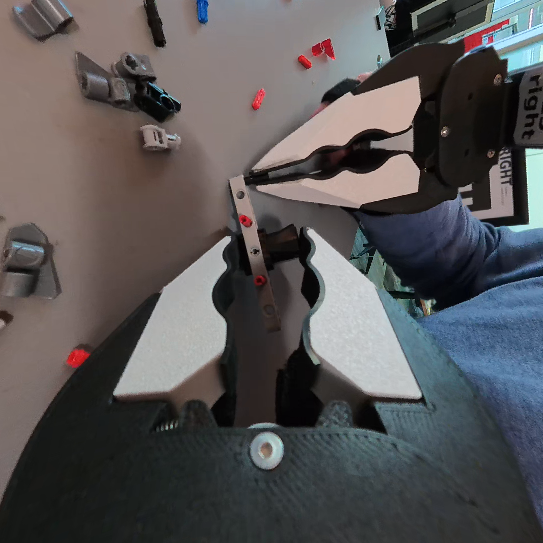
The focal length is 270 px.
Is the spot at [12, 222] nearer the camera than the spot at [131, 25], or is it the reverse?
spot at [12, 222]
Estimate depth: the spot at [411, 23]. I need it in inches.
48.3
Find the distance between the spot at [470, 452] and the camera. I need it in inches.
2.1
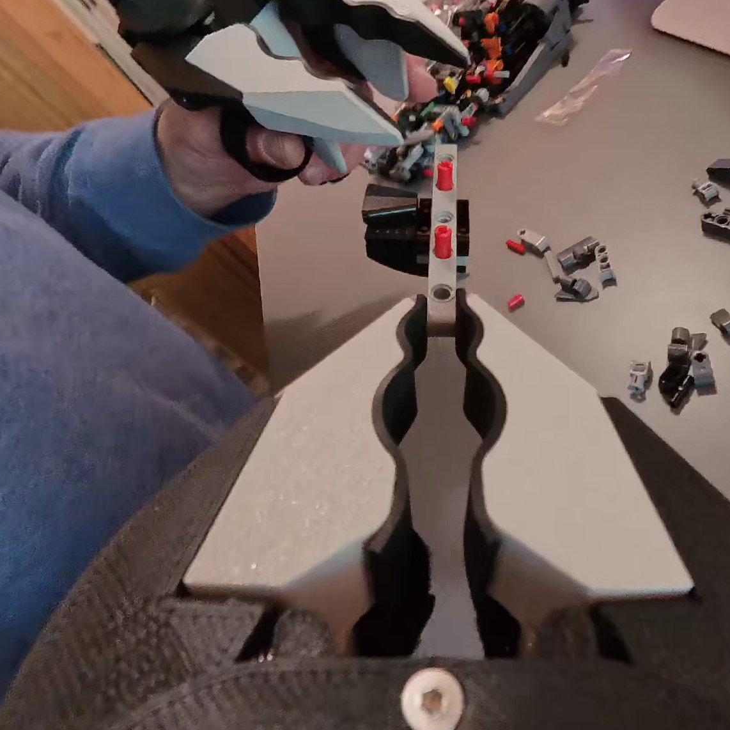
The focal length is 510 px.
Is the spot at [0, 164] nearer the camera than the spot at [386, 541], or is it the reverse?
spot at [386, 541]
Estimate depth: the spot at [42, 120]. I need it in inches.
27.3
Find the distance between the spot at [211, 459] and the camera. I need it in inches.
3.4
